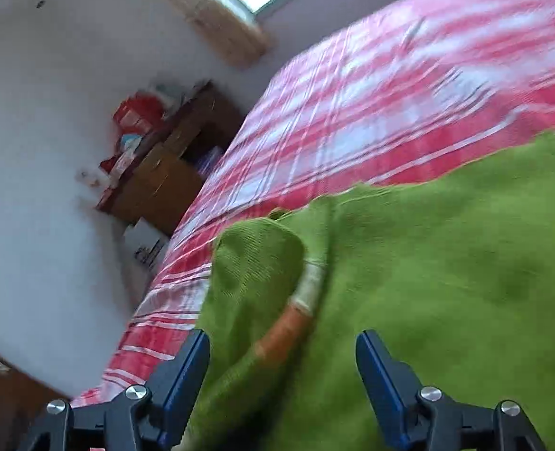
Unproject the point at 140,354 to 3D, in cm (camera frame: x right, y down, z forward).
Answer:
(-18.5, 16.7, 33.3)

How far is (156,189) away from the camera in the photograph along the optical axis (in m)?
1.479

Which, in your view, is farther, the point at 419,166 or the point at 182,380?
the point at 419,166

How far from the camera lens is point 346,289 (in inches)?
6.69

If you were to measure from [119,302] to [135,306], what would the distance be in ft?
0.363

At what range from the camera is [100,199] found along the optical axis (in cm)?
161.1

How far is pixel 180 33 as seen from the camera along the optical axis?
1.749 m

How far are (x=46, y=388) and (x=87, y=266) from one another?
2.617ft

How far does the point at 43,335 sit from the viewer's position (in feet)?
3.914

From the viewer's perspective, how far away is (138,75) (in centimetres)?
206.8

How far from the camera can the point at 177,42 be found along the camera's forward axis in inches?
71.21

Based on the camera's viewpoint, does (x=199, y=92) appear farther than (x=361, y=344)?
Yes

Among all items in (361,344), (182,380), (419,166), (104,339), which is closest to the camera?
(182,380)

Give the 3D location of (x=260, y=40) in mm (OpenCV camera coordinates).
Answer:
(-113, -1212, 1630)

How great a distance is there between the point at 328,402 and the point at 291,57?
80.82 inches

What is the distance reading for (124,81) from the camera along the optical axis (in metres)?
2.029

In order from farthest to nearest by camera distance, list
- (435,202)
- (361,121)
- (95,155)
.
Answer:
(95,155)
(361,121)
(435,202)

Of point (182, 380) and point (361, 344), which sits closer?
point (182, 380)

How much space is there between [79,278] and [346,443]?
1.868 metres

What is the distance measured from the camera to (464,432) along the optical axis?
5.4cm

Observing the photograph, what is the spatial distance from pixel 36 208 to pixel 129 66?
1.413 metres

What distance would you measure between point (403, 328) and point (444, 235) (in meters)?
0.060

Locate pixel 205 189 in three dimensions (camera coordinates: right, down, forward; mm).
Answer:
(-151, -79, 606)
